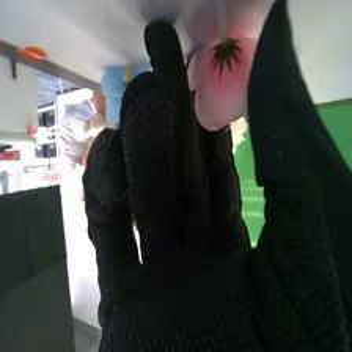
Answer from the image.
<question>Tell me the distance from the viewpoint to the spot at pixel column 62, row 250. (Unit: cm) Use a full sentence.</question>
<answer>The camera is separated from the spot at pixel column 62, row 250 by 59.2 cm.</answer>
<question>Tell me the distance from the viewpoint to the spot at pixel column 123, row 77. (Unit: cm) Use a full sentence.</question>
<answer>The camera is separated from the spot at pixel column 123, row 77 by 14.1 cm.</answer>
<question>Tell me the distance from the viewpoint to the spot at pixel column 28, row 234. (Unit: cm) Use a full sentence.</question>
<answer>The camera is separated from the spot at pixel column 28, row 234 by 50.5 cm.</answer>
<question>Tell me the distance from the viewpoint to the spot at pixel column 66, row 271. (Unit: cm) Use a full sentence.</question>
<answer>The camera is separated from the spot at pixel column 66, row 271 by 60.8 cm.</answer>
<question>Tell me the distance from the viewpoint to the spot at pixel column 46, row 269. (Unit: cm) Use a full sentence.</question>
<answer>The camera is separated from the spot at pixel column 46, row 269 by 54.5 cm.</answer>
<question>Tell me the distance from the viewpoint to the spot at pixel column 91, row 85. (Unit: cm) Use a full sentence.</question>
<answer>The camera is separated from the spot at pixel column 91, row 85 by 17.3 cm.</answer>
<question>For the log: distance between the spot at pixel column 62, row 250 and the spot at pixel column 46, row 269? (Unit: cm) Use a full sentence.</question>
<answer>The spot at pixel column 62, row 250 and the spot at pixel column 46, row 269 sit about 5.5 cm from each other.</answer>
<question>So how far away from us is the spot at pixel column 28, row 246 in this picture? (Unit: cm) Use a full sentence.</question>
<answer>Judging by eye, the spot at pixel column 28, row 246 is 50.4 cm from the camera.</answer>
